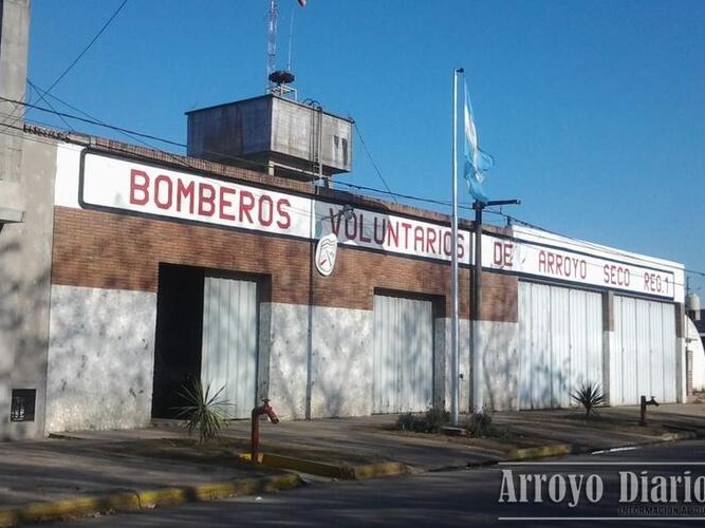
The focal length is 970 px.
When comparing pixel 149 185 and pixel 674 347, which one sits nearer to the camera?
pixel 149 185

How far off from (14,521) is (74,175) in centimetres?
916

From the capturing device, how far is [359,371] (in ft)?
80.4

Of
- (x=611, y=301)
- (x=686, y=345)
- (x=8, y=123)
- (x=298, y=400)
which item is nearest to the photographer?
(x=8, y=123)

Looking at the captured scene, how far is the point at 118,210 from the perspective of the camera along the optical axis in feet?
62.5

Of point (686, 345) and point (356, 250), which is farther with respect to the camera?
point (686, 345)

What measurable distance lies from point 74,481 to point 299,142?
18.3 metres

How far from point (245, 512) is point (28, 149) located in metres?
9.06

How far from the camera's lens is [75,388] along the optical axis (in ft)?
60.0

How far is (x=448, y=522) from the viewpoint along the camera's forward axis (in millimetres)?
10455

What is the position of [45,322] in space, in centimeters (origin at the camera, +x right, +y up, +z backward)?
(-559, -107, -1771)

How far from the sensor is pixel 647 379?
36.8 m

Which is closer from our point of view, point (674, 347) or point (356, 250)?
point (356, 250)

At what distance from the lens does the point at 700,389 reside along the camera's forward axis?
46911 mm

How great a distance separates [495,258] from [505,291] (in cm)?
113

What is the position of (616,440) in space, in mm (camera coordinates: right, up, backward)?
(6091, -4081, -22194)

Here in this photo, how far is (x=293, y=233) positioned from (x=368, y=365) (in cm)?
423

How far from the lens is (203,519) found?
10.8 m

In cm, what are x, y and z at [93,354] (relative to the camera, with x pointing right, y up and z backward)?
(-497, -173, -1862)

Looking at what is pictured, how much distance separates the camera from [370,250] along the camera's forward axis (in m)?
25.0

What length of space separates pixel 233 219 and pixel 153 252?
7.59 ft

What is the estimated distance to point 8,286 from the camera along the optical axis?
17091 millimetres

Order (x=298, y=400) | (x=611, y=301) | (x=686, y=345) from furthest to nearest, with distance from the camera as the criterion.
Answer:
(x=686, y=345) > (x=611, y=301) > (x=298, y=400)
